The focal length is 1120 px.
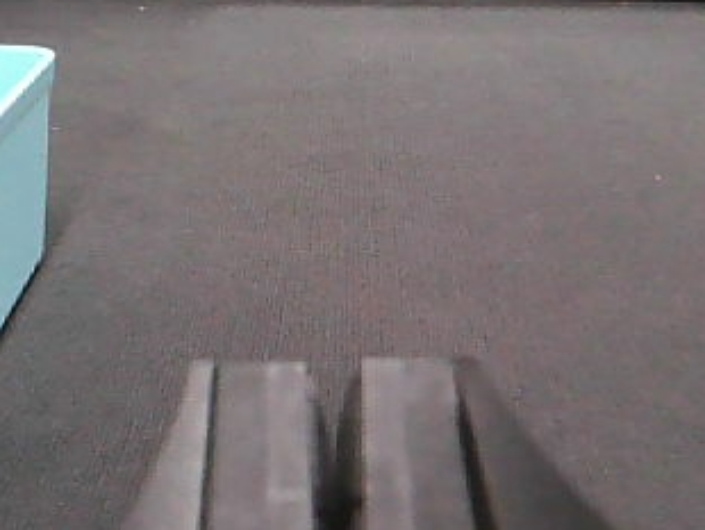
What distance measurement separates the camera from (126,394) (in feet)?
1.382

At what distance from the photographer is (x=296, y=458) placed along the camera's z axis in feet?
0.319

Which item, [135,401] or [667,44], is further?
[667,44]

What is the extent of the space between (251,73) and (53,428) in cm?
46.3

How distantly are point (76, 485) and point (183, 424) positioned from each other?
0.281 meters

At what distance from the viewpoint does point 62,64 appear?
0.844 m

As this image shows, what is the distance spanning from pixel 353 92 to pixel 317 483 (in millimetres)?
698

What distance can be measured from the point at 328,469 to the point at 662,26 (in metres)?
0.931

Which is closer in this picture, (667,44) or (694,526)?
(694,526)

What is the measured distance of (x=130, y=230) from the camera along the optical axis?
567 millimetres

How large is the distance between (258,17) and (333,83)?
0.201m

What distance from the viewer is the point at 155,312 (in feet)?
1.587

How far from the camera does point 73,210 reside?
23.29 inches

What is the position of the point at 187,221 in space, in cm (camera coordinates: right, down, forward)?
(-8.4, -2.2, 57.6)

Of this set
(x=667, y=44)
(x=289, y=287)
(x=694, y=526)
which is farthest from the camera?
(x=667, y=44)

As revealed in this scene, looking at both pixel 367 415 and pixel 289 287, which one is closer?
pixel 367 415

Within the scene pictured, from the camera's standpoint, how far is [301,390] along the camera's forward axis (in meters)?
0.106

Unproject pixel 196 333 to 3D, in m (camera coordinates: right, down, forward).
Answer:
(-0.064, 0.028, 0.466)

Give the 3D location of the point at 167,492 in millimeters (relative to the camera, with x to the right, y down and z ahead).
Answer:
(-15, 19, 96)

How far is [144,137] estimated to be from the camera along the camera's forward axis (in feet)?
2.288

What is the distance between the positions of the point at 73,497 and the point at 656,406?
214mm

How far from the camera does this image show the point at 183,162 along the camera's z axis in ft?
2.151

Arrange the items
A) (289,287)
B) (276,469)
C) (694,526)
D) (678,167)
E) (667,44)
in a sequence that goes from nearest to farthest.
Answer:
(276,469) < (694,526) < (289,287) < (678,167) < (667,44)
